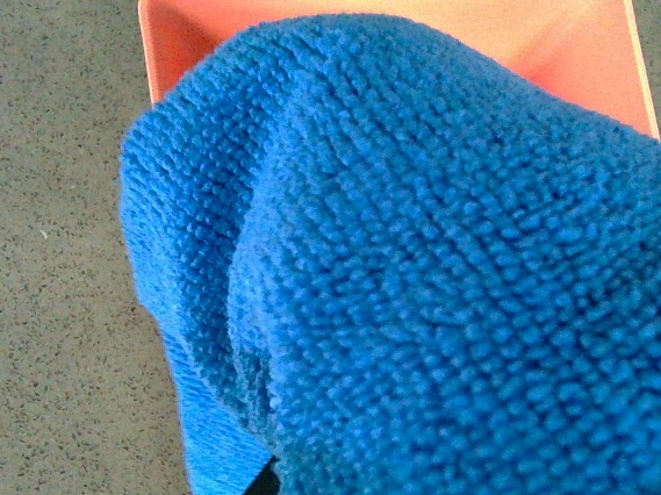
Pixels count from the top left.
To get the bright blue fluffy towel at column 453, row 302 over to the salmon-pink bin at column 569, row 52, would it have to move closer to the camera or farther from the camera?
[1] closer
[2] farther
2
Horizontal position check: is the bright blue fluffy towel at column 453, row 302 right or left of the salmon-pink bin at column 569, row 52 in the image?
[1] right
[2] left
2
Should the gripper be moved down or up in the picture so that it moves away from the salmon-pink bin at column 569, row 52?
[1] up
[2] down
2
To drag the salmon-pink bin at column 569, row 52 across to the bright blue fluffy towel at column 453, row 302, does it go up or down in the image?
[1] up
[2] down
2
